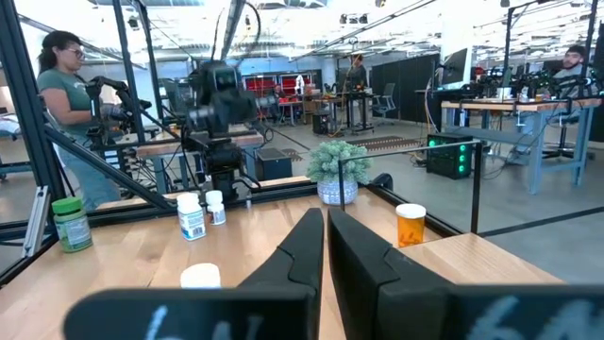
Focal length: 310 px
In terms of depth, which comes first from the camera: the green bottle seen at column 70, row 216 or the white cap seen at column 200, row 277?
Answer:
The white cap
How long is the green bottle seen at column 70, row 216 from one end to the other?
Answer:
Approximately 10.0 centimetres
The white-capped white bottle seen at column 190, row 208 — depth?
Answer:
Approximately 58.0 centimetres
